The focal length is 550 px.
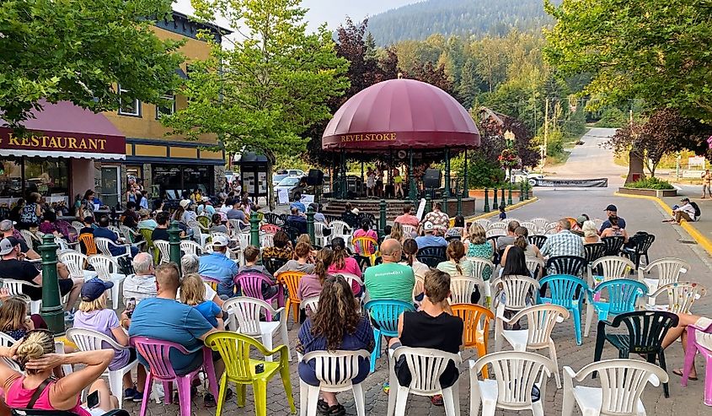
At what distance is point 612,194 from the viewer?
3972 centimetres

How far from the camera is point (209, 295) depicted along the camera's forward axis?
6234 mm

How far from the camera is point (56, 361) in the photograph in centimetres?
342

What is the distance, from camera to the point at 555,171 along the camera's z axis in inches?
3014

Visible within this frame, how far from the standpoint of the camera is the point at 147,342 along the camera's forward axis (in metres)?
4.49

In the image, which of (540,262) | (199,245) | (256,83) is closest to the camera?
(540,262)

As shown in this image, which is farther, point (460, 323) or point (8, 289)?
point (8, 289)

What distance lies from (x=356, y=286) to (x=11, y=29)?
674 centimetres

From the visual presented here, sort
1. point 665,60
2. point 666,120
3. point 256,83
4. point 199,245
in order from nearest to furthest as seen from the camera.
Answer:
1. point 199,245
2. point 665,60
3. point 256,83
4. point 666,120

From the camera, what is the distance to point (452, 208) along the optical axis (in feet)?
78.8

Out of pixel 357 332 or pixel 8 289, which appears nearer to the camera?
pixel 357 332

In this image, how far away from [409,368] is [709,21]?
40.8ft

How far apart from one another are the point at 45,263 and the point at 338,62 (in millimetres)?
19645

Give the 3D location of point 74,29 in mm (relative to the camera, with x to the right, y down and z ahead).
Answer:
(-4552, -2889, 8906)

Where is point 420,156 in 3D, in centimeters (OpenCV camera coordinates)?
(339, -272, 2919)

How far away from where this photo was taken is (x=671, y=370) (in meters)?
5.91

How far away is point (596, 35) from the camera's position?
47.1ft

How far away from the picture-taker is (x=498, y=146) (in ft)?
125

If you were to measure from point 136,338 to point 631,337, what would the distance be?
4.52 metres

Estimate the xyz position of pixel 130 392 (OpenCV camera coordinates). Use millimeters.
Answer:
(-2169, 1772, 5289)

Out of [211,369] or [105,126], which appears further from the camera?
[105,126]

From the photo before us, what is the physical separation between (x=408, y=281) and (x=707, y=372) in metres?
2.90

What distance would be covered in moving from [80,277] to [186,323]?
4.84 meters
